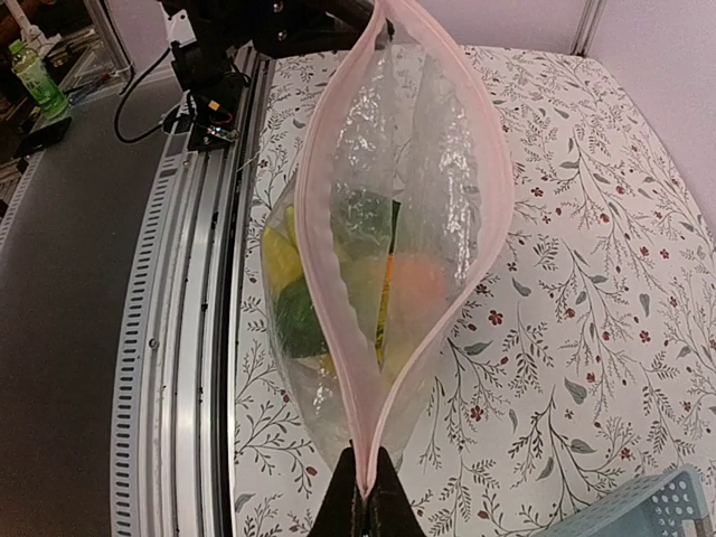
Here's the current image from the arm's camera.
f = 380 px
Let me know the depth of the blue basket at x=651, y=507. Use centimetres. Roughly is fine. around 26 cm
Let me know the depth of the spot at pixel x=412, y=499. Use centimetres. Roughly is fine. around 31 cm
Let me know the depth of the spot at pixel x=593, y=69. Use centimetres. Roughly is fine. around 63 cm
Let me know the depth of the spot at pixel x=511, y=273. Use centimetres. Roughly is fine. around 41 cm
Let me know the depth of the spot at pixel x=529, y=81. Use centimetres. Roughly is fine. around 60 cm
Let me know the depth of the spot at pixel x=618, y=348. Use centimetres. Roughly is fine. around 36 cm
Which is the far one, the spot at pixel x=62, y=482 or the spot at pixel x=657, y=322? the spot at pixel x=657, y=322
